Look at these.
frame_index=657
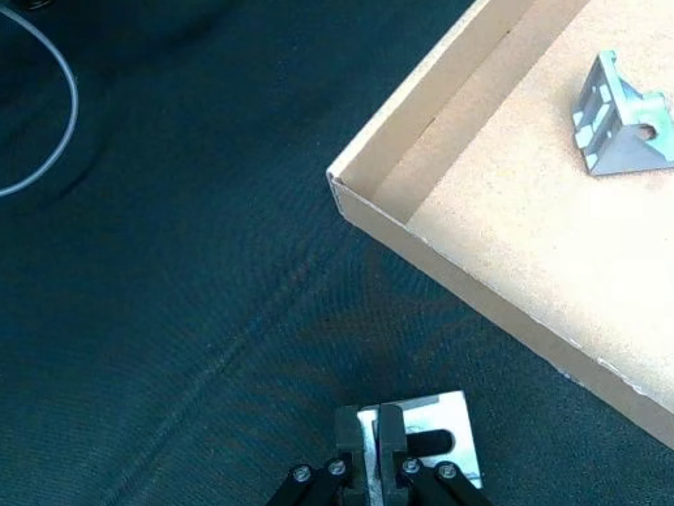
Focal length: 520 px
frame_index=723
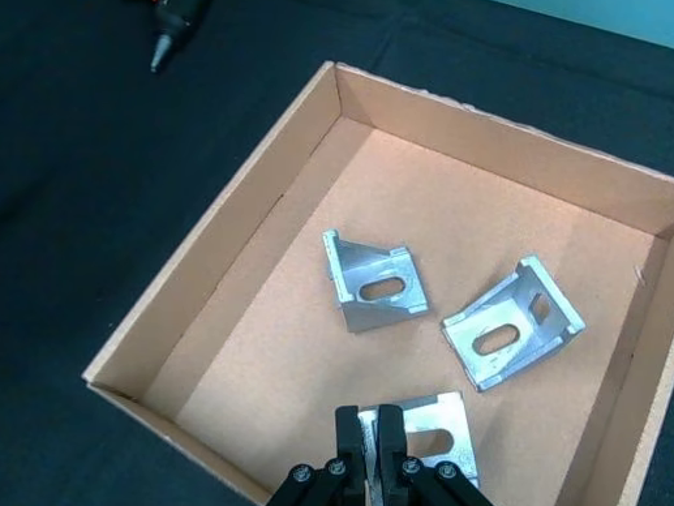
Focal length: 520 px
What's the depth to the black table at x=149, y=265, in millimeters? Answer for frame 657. ~243 mm.
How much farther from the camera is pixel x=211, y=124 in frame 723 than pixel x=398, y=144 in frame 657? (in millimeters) 90 mm.
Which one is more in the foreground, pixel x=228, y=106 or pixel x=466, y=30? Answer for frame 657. Pixel x=466, y=30.
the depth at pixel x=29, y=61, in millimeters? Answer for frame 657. ~297 mm.
